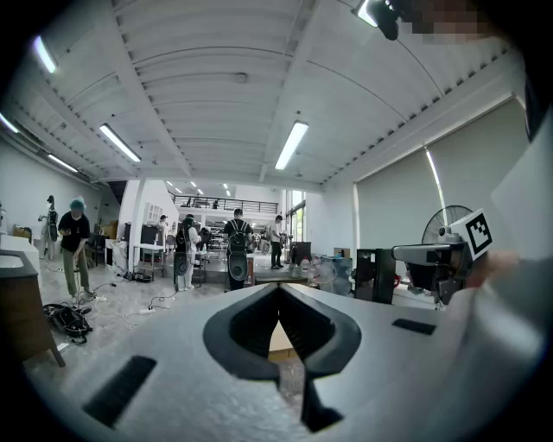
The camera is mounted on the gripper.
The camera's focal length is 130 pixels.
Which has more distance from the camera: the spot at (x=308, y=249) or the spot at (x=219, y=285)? spot at (x=308, y=249)
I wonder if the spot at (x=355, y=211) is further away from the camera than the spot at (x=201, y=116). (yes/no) yes
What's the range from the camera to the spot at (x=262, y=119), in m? 1.69
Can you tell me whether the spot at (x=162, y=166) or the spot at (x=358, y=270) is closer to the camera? spot at (x=358, y=270)
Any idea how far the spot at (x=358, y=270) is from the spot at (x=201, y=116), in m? 3.28
